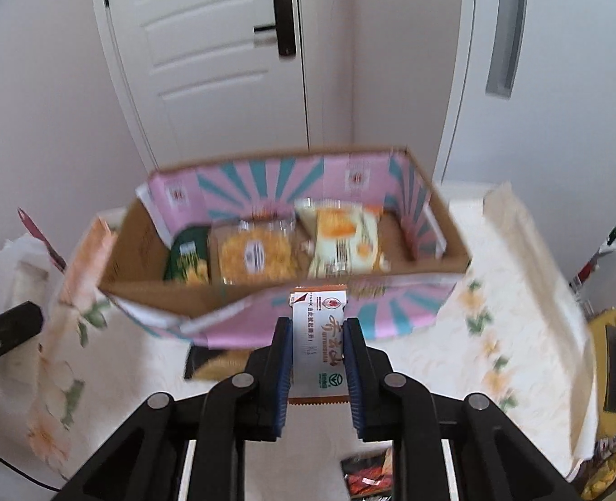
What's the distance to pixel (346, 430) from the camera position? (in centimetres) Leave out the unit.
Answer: 20.1
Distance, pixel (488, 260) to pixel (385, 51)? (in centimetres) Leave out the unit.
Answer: 50.0
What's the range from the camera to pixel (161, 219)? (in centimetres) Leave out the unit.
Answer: 30.9
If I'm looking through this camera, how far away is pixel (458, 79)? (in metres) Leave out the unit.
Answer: 0.259
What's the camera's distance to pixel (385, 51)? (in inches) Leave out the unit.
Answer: 19.2
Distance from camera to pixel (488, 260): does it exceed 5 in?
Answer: yes
